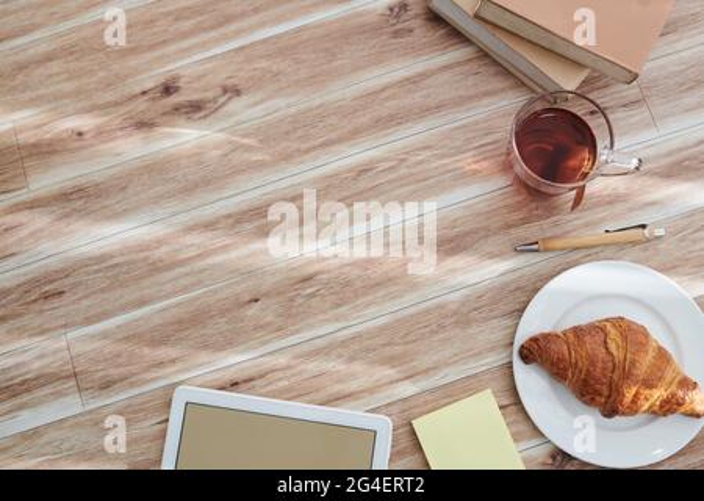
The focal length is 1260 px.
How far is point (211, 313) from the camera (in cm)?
112.9
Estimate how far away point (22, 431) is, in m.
1.114
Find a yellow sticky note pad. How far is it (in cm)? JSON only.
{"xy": [468, 436], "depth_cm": 110.7}
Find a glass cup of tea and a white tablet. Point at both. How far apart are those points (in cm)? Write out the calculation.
Glass cup of tea: at (565, 144), depth ≈ 111.8 cm
White tablet: at (269, 434), depth ≈ 109.8 cm
Gap across the image ≈ 36.3 cm
Depth gap = 111.8 − 109.8 = 2.0 cm
Straight-line distance = √(gap across the image² + depth gap²) = √(36.3² + 2.0²) = 36.4 cm
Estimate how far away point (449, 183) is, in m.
1.148
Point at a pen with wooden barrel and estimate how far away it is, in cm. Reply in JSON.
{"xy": [595, 240], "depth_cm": 112.5}
